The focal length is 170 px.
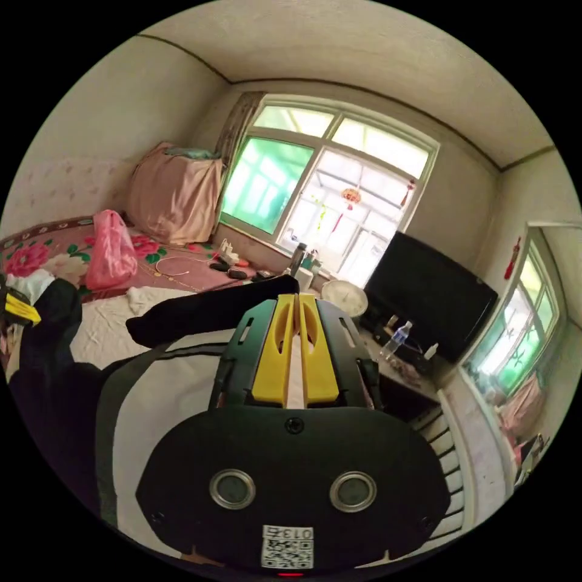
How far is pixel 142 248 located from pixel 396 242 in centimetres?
177.3

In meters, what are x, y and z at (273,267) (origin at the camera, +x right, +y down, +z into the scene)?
(-0.157, -0.232, 1.377)

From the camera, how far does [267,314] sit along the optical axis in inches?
3.86

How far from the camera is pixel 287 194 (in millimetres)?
1396

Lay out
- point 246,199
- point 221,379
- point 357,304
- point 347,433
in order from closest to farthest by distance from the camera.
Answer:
1. point 347,433
2. point 221,379
3. point 357,304
4. point 246,199

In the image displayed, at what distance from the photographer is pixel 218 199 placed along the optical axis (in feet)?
4.551

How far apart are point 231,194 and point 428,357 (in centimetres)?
217.4

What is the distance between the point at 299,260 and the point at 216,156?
1.375 m

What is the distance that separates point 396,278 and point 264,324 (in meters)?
1.164

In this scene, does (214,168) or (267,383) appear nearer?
(267,383)

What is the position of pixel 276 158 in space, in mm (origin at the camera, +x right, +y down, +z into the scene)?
(-155, -1316, 1324)

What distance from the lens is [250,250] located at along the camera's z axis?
141.9 centimetres

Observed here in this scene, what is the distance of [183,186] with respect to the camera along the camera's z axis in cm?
105.4

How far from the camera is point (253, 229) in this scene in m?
1.492

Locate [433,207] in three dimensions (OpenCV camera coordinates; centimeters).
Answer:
(104.2, -64.8, 88.7)

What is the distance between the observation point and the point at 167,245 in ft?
3.628

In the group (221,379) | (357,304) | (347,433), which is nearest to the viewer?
(347,433)

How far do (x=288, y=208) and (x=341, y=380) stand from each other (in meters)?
1.536

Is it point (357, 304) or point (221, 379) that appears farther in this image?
point (357, 304)

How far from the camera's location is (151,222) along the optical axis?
1.066 meters

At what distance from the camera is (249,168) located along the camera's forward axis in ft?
4.649

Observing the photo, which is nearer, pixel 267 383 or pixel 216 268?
pixel 267 383

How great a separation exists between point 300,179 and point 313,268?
803mm
